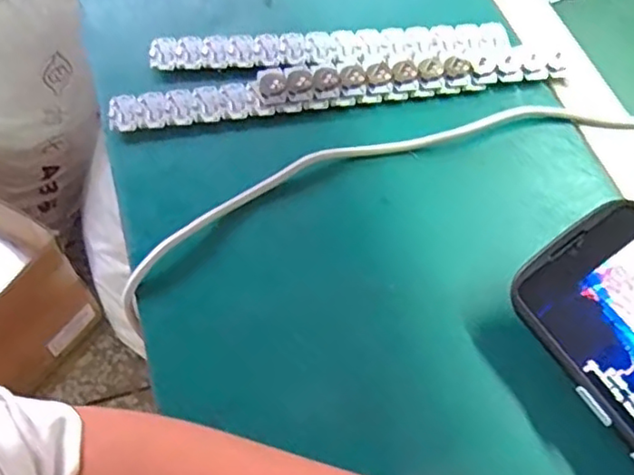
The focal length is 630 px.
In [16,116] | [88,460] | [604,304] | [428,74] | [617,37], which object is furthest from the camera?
[16,116]

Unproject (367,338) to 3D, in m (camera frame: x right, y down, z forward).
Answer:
(0.029, 0.058, 0.358)

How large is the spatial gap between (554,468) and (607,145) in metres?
0.216

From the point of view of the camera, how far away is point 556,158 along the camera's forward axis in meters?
0.402

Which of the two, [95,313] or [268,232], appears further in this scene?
[95,313]

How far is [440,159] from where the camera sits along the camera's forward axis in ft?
1.328

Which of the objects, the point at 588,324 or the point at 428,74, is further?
the point at 428,74

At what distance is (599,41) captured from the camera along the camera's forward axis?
1.571 feet

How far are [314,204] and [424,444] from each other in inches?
6.12

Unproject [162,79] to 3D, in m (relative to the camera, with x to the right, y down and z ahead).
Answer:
(-0.108, -0.111, 0.438)

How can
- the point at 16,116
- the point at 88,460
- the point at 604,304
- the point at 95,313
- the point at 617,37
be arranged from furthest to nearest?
the point at 95,313 > the point at 16,116 > the point at 617,37 > the point at 604,304 > the point at 88,460

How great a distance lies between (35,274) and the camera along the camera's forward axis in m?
0.853

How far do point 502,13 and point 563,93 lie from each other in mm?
90

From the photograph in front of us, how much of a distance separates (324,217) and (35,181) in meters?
0.833

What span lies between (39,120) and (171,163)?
2.136ft

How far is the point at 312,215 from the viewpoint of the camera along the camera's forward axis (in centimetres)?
38.9

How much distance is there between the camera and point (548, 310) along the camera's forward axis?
0.325 meters

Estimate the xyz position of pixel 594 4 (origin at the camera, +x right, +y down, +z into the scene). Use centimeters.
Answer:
(21.9, -18.4, 49.4)

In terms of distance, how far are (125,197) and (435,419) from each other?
225 millimetres

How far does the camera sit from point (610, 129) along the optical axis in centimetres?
42.6

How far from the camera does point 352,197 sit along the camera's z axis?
394mm

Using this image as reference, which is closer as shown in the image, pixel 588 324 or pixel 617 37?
pixel 588 324

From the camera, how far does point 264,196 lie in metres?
0.391
